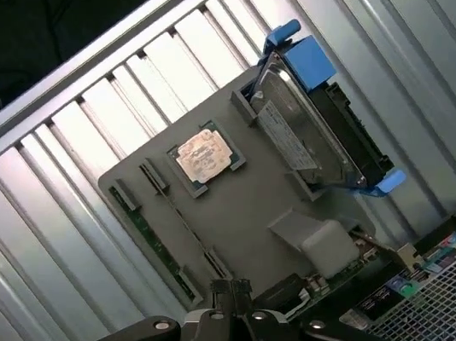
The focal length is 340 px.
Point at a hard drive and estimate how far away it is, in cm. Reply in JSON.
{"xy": [330, 150], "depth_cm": 20.5}
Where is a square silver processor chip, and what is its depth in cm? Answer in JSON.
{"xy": [205, 154], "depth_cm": 33.0}
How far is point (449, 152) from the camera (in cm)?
35.5
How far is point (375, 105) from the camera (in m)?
0.352
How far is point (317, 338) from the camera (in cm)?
9.6
